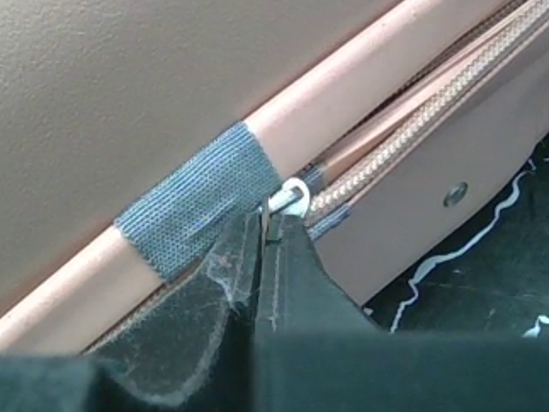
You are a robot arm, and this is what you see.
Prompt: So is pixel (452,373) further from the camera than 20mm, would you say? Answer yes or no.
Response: yes

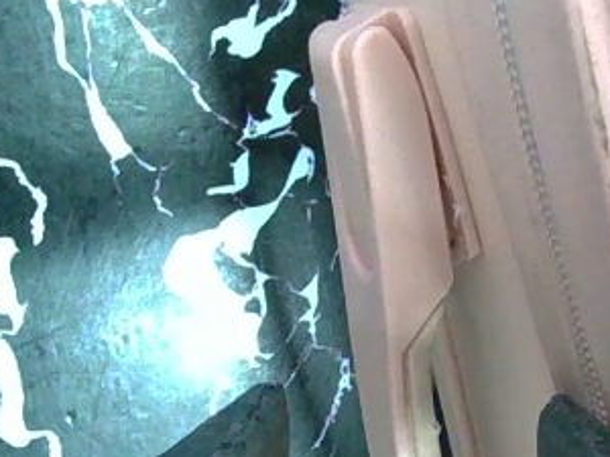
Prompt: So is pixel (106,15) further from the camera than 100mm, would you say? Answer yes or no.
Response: yes

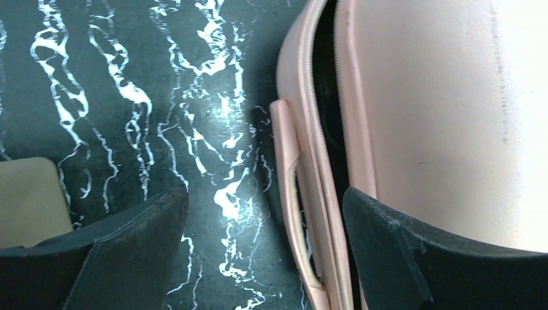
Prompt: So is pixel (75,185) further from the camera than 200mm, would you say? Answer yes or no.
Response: yes

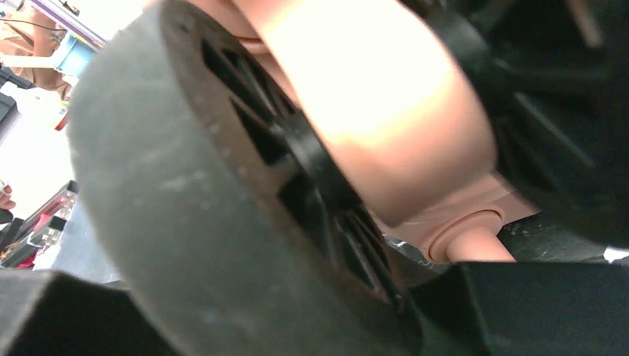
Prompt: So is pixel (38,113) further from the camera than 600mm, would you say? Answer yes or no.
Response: yes

